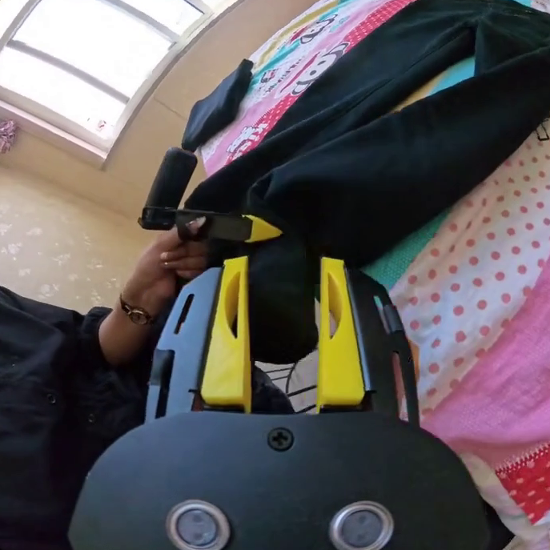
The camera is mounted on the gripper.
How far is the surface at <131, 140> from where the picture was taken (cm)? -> Roughly 133.3 centimeters.
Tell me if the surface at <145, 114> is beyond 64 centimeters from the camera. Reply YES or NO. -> YES.
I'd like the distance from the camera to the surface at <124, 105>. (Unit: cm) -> That's 125.6 centimeters.
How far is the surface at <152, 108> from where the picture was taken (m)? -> Estimated at 1.251 meters.
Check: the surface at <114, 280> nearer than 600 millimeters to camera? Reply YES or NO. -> NO.
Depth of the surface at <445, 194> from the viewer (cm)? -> I'd estimate 18.8 centimeters.
